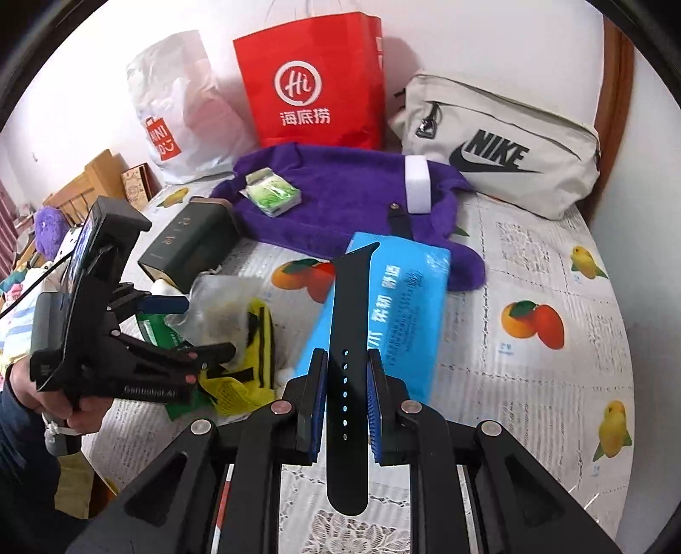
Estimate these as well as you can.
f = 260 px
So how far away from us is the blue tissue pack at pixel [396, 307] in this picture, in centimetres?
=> 17.9 cm.
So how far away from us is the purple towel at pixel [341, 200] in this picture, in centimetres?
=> 35.1 cm.
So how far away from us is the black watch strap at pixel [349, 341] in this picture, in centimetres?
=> 11.9 cm.
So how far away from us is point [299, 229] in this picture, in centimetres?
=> 27.8 cm.
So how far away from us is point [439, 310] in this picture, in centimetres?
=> 17.7 cm.
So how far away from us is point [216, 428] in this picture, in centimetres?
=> 6.7 cm.
